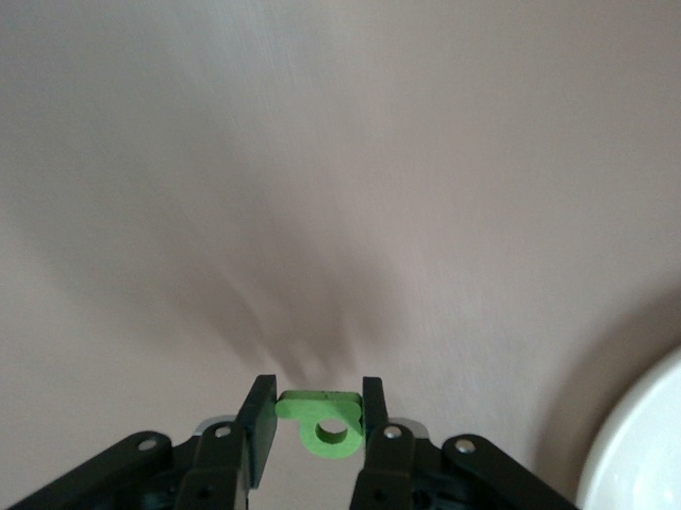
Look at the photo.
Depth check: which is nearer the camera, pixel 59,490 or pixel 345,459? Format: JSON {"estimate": "pixel 59,490"}
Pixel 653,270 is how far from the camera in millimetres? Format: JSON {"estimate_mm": 177}
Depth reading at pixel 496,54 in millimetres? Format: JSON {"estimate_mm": 166}
